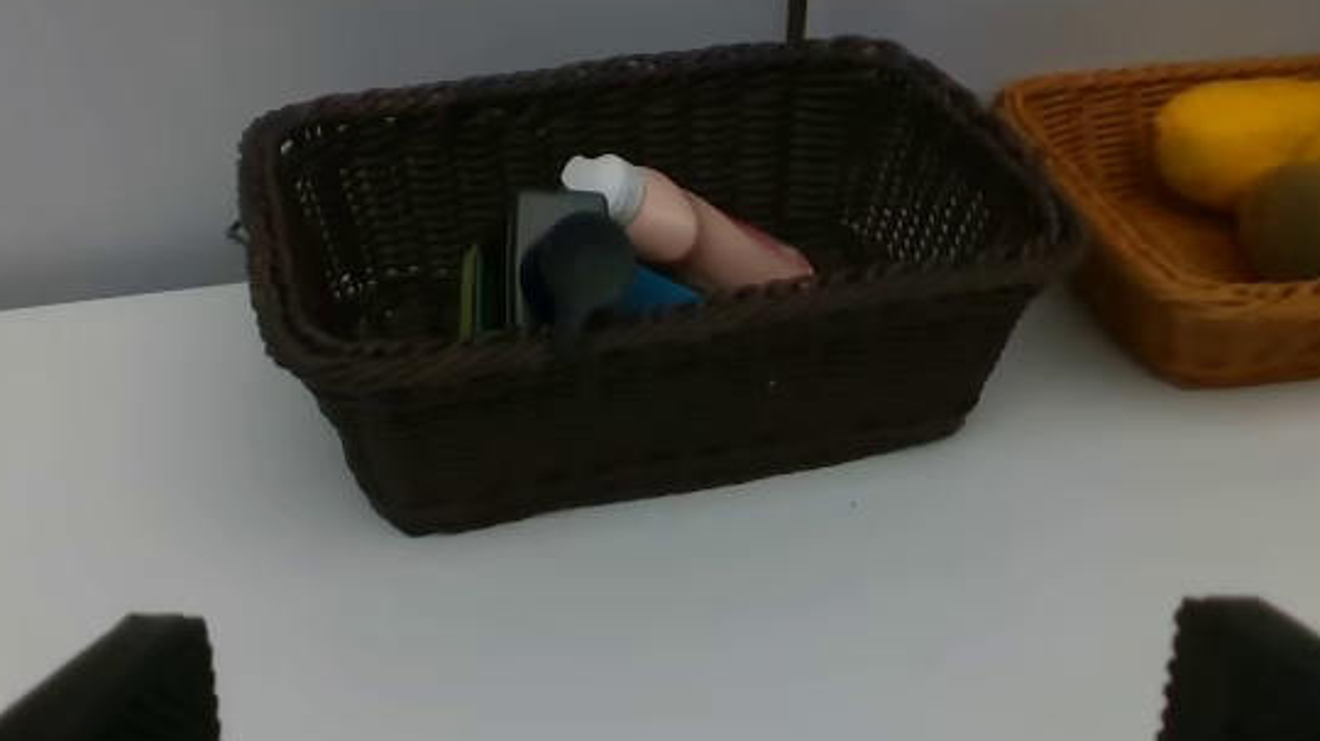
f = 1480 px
- more distant: the pink spray bottle at x=697, y=221 or the dark green pump bottle at x=573, y=265: pink spray bottle
- the dark olive-green basket measured length (cm): 30.1
- measured distance the dark olive-green basket at x=658, y=409 to the pink spray bottle at x=697, y=221 (cm): 9.7
